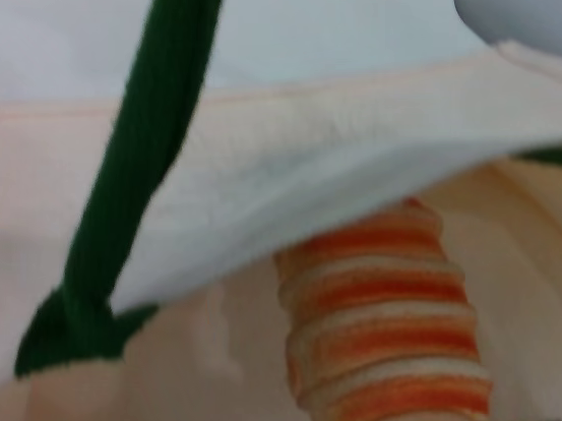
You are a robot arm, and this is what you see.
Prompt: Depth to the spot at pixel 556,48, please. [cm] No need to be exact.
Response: 45 centimeters

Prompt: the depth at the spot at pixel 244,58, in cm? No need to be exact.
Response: 43 centimeters

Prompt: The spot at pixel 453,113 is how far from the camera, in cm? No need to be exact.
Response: 40 centimeters

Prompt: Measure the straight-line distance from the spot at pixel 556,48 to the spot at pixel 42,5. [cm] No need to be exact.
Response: 38 centimeters

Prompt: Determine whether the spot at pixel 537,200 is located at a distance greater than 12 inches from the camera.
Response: yes

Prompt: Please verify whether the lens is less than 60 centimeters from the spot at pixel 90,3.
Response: yes

